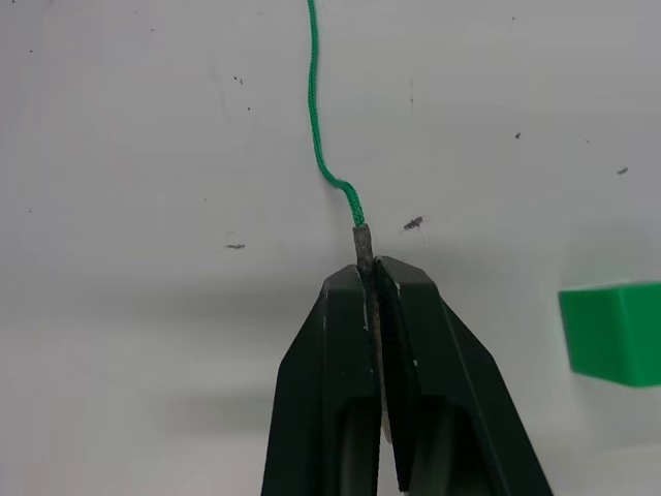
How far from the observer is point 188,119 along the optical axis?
14.4 centimetres

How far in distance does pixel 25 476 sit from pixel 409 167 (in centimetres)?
15.9

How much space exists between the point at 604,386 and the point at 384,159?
0.366 feet

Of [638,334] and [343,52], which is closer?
[638,334]

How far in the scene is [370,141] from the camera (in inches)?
5.70

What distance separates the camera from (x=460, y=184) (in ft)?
0.477

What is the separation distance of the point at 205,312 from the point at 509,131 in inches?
5.04

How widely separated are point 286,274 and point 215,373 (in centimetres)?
3.9

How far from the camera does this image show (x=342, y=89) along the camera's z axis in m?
0.147

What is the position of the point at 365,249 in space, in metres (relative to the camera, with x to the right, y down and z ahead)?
(0.010, 0.001, 0.114)

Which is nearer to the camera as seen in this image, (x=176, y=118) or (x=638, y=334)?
(x=638, y=334)

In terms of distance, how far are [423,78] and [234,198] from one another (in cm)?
8.3

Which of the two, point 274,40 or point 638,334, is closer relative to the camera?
point 638,334

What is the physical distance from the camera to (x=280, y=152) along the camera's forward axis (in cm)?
14.3

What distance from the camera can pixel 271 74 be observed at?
148mm

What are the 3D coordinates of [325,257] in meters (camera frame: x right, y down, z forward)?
(-0.002, 0.004, 0.139)

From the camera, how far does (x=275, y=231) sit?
0.457 ft

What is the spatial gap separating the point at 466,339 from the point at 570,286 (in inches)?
3.82

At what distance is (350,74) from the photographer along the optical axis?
0.486 ft

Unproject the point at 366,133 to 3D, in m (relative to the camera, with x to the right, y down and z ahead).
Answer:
(0.013, -0.040, 0.145)

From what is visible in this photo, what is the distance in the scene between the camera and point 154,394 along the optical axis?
128 mm
